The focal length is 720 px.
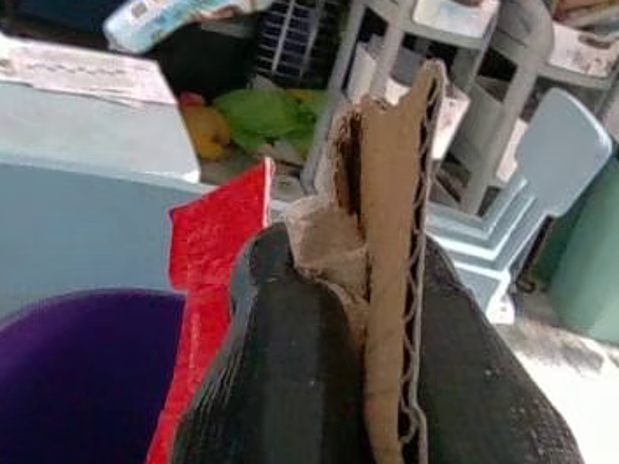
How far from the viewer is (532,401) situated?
0.067 meters

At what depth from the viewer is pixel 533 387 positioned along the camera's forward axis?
0.225ft

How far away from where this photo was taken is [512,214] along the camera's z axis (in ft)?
5.070

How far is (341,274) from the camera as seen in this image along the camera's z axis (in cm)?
7.9

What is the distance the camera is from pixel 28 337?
1.670 ft

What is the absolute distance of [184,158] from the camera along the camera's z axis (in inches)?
42.73

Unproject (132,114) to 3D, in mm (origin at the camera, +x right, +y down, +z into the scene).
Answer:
(-295, -196, 1168)

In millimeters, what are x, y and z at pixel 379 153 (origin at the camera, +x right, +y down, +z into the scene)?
(8, -9, 82)

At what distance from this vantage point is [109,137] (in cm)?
107.6

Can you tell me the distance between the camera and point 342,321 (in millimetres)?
71

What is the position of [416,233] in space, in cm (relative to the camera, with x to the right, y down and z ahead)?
(1.1, 0.0, 7.2)

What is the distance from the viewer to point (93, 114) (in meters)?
1.126
